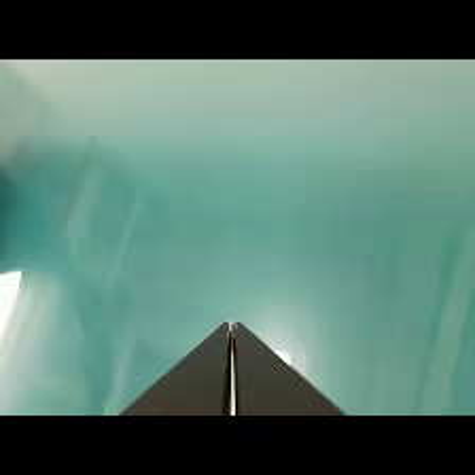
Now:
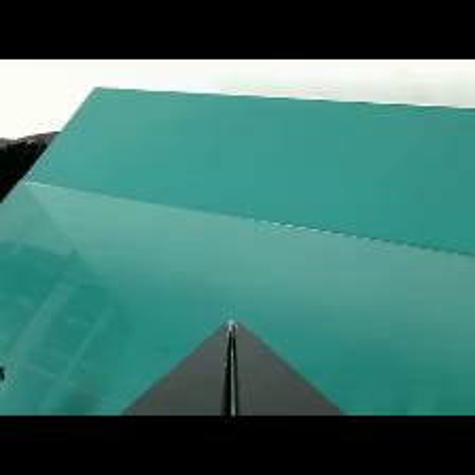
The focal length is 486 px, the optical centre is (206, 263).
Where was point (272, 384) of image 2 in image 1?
on the gripper
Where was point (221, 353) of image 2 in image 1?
on the gripper
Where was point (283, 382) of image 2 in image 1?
on the gripper
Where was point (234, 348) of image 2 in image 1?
on the gripper
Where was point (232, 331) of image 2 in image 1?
on the gripper
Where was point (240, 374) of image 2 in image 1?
on the gripper
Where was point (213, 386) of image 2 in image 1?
on the gripper
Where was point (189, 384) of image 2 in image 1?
on the gripper
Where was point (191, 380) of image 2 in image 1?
on the gripper
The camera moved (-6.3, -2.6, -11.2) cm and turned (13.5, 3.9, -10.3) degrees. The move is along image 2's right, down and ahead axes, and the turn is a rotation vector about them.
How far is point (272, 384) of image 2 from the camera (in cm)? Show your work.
Same point in image 1: it moves with the camera, so can't triangulate
Depth by eye ≈ 11.7 cm
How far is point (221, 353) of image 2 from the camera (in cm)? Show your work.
Same point in image 1: it moves with the camera, so can't triangulate
Depth by eye ≈ 13.9 cm
